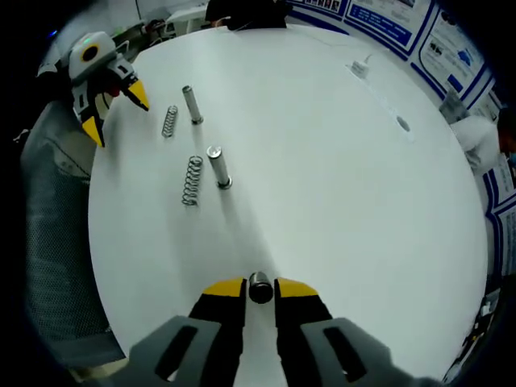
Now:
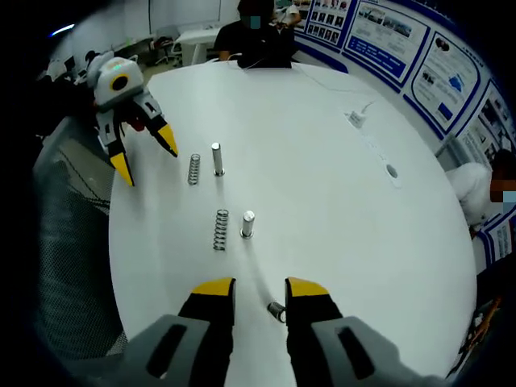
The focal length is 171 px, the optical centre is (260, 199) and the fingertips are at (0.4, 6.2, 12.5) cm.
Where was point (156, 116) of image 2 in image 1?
[128, 75]
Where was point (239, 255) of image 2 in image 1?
[214, 211]
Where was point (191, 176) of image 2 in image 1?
[166, 129]
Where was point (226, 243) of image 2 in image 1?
[199, 196]
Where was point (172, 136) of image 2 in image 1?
[144, 91]
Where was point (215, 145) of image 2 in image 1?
[186, 86]
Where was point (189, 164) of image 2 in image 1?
[165, 116]
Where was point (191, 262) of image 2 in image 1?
[160, 221]
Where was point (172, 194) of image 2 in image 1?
[146, 150]
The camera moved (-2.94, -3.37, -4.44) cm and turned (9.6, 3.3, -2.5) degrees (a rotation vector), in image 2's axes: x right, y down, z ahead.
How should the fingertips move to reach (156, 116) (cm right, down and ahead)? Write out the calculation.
In image 1: (128, 75)
Lens distortion: too large to triangulate
Depth by eye ≈ 18.4 cm
Right of the camera ≈ -14.5 cm
Down from the camera ≈ -11.6 cm
Offset = (right, down, depth) - fingertips = (-14.5, -11.6, 18.4) - (0.4, 6.2, 12.5) = (-14.9, -17.8, 5.9) cm
Between the fingers? no
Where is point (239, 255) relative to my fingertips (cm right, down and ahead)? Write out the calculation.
In image 1: (214, 211)
Lens distortion: small
Corrected for the turn = (214, 211) rotated by (-9.6, -3.3, 2.5) degrees = (201, 239)
Parallax in x = 201 - 239 = -38 px
Pixels from centre = 201 - 260 = -59 px
Depth = (focal length · move right - pixels from centre · move ahead) / parallax = (171 · (-2.94) - (-59) · (-4.44)) / (-38) = (-502.74 - 261.96) / (-38) = -764.7 / (-38) = 20.1 cm
Right of the camera ≈ -2.7 cm
Down from the camera ≈ 6.9 cm
Offset = (right, down, depth) - fingertips = (-2.7, 6.9, 20.1) - (0.4, 6.2, 12.5) = (-3.1, 0.7, 7.6) cm
Between the fingers? no
